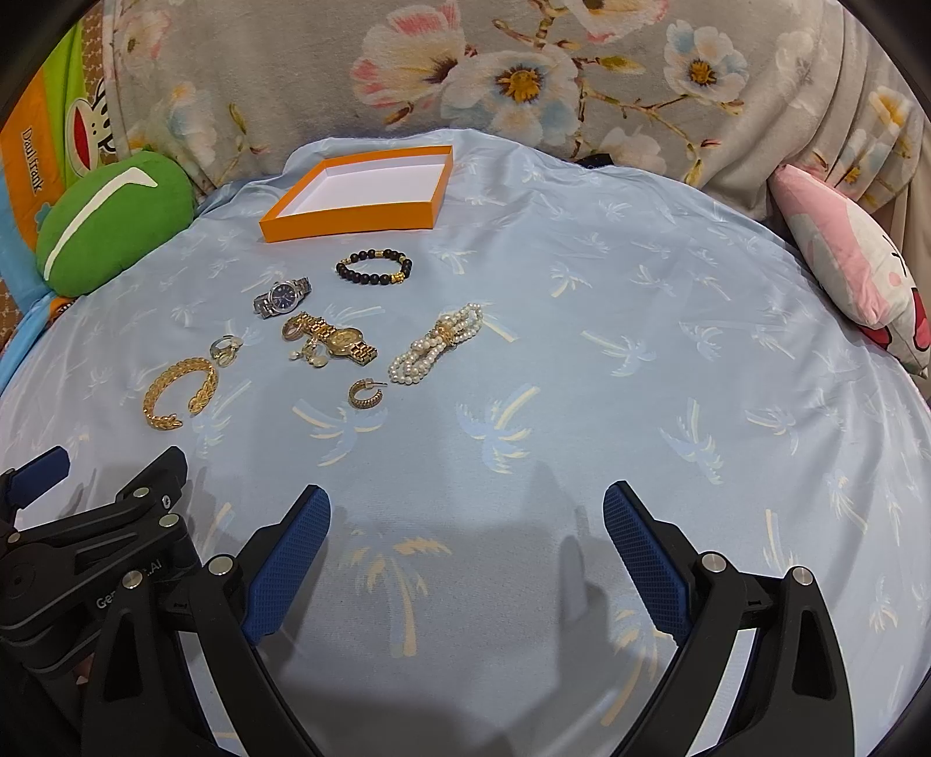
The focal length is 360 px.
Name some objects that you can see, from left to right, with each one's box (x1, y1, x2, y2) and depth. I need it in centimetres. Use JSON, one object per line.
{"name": "floral blanket", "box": [0, 130, 931, 757], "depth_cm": 18.6}
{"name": "gold hoop earring", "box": [142, 357, 218, 430], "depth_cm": 17.4}
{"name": "silver ring", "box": [209, 335, 243, 367], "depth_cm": 20.7}
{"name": "silver wristwatch", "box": [254, 277, 311, 319], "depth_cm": 23.7}
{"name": "orange box", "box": [260, 146, 453, 242], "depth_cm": 41.1}
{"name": "gold wristwatch", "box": [282, 313, 377, 366], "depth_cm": 20.5}
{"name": "black bead bracelet", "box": [335, 249, 412, 285], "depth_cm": 27.5}
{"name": "pearl bracelet", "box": [389, 303, 483, 385], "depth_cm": 20.9}

